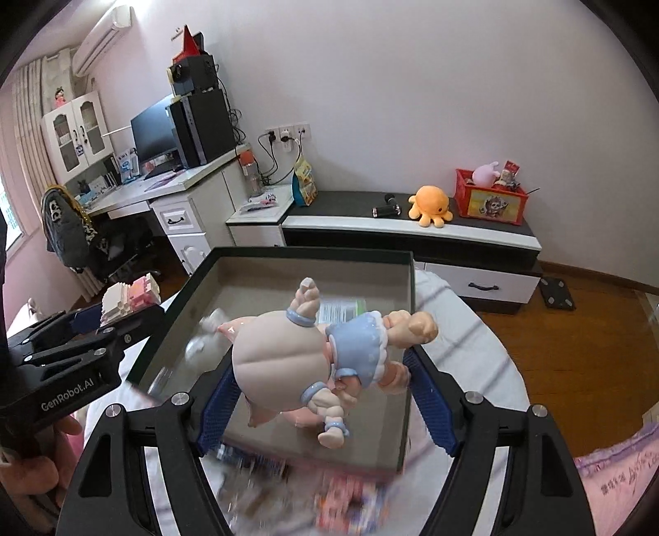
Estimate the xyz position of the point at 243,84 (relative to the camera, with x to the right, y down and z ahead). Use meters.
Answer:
(-0.423, -1.035, 0.979)

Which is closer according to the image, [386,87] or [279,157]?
[386,87]

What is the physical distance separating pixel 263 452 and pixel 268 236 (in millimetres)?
1089

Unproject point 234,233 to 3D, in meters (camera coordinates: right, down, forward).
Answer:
(-0.453, -0.248, 1.208)

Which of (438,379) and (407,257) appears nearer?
(438,379)

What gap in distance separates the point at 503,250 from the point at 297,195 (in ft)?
3.254

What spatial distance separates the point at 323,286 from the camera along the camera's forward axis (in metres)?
0.336

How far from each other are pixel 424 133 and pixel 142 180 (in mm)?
1763

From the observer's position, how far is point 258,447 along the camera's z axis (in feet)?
0.519

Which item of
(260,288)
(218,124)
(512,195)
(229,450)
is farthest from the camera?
(218,124)

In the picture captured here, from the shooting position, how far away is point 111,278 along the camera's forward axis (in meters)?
1.545

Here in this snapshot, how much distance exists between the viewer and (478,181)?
0.902m

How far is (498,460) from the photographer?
0.477 ft

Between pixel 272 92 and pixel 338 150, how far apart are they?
0.471 meters

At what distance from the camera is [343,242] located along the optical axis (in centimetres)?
110.2

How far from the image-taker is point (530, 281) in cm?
88.1

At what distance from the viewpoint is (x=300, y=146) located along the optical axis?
1.164 metres

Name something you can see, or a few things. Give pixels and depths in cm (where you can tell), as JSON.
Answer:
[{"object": "box", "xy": [370, 429]}, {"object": "blue dress", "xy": [360, 345], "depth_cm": 9.1}, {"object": "striped bedspread", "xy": [466, 330], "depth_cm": 25.5}]
